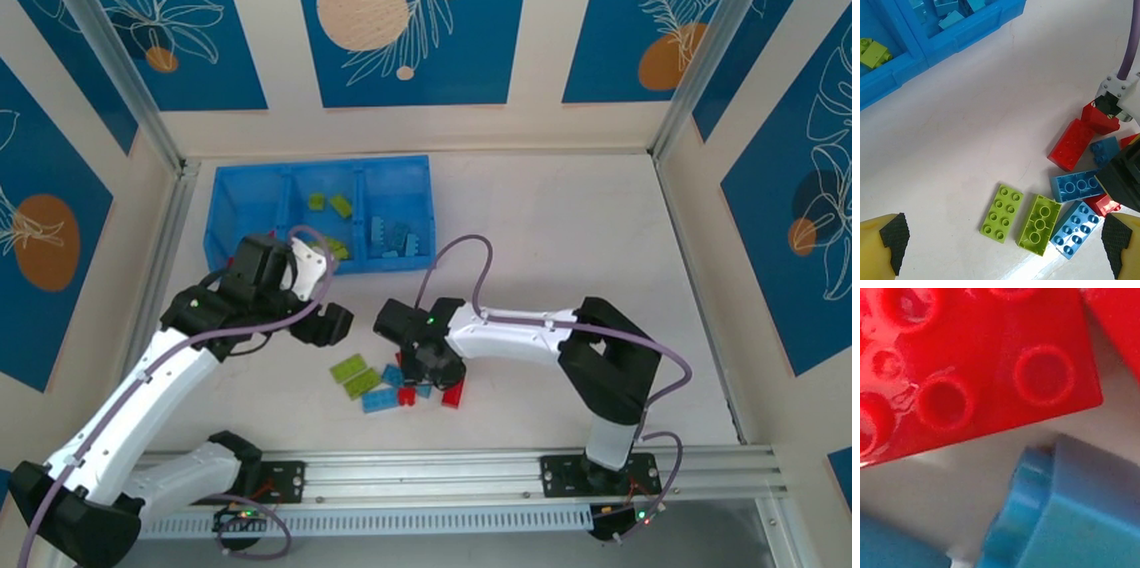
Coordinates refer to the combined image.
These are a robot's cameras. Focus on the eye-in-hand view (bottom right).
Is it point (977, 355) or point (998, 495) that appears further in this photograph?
point (998, 495)

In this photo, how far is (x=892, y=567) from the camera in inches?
3.72

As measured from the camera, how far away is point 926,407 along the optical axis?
0.08 metres

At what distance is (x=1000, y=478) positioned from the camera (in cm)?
10.3

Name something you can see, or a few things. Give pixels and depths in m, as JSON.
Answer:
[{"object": "red brick", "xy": [893, 362], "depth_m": 0.079}]

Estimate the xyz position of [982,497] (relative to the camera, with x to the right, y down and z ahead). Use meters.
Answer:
(-0.004, 0.015, 0.105)

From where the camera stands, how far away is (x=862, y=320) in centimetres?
7.8

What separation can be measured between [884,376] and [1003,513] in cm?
2.9

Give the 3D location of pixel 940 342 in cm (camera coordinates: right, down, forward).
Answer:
(-0.9, -1.3, 7.7)

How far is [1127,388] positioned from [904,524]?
56 millimetres

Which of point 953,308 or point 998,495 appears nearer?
point 953,308

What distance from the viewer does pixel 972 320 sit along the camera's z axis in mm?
75

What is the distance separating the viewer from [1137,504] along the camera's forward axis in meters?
0.08

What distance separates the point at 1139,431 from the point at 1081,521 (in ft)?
0.11

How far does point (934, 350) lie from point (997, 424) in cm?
1.5

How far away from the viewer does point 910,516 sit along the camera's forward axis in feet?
0.35

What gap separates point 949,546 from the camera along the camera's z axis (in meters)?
0.11
